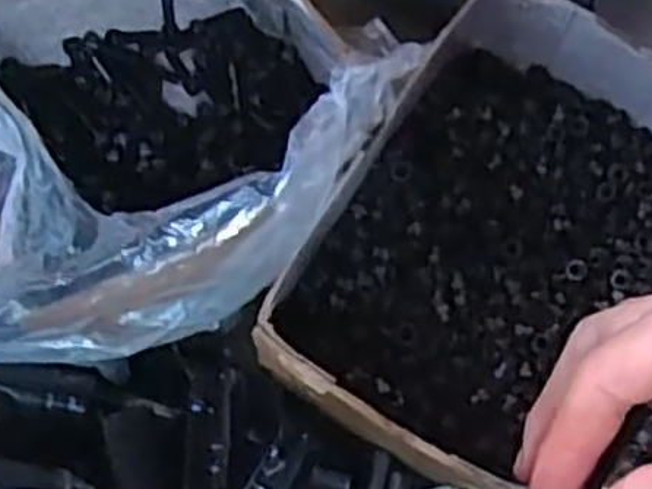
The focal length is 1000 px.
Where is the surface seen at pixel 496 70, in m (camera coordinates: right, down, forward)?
(0.085, -0.087, 0.504)

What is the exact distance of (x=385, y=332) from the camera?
0.455 meters

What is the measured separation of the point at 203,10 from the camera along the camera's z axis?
543 mm

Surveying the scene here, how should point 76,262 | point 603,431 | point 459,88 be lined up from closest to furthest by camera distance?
point 603,431 < point 76,262 < point 459,88

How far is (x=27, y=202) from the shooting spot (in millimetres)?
392

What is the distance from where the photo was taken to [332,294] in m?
0.455

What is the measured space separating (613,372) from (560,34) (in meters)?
0.227

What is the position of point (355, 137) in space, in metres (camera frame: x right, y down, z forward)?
(0.013, -0.046, 0.433)

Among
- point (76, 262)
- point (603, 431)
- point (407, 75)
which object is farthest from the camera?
point (407, 75)

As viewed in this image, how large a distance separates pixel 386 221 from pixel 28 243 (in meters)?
0.167

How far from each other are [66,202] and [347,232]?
0.133m

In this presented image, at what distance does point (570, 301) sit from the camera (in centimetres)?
46.9

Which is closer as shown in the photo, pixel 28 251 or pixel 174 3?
pixel 28 251

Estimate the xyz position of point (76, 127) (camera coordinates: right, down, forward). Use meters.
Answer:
(-0.126, -0.059, 0.502)

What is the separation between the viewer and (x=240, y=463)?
1.485 feet

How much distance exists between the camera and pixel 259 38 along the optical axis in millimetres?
541

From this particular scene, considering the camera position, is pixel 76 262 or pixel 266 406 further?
pixel 266 406

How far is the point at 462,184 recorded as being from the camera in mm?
480

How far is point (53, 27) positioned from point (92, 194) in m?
0.092

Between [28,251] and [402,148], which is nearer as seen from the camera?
[28,251]

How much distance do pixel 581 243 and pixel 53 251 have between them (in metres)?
0.247

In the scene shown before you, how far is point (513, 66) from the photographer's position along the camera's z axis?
0.506 metres

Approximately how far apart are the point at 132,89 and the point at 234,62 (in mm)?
56
